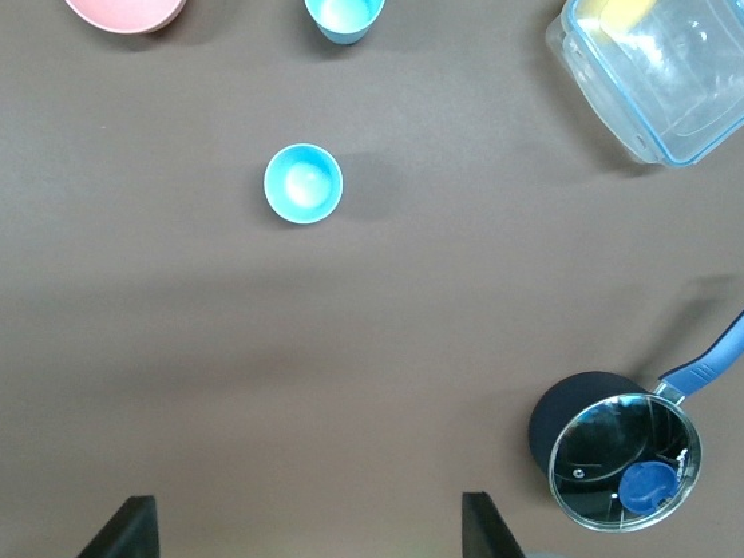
[request] I'd like to know the width of the plain blue cup at (303, 175).
A: 0.082 m B: 0.014 m C: 0.026 m D: 0.046 m
[reply] A: 0.082 m
[request] How far from the camera would you say the plain blue cup at (303, 175) is?
A: 0.270 m B: 0.570 m
[reply] B: 0.570 m
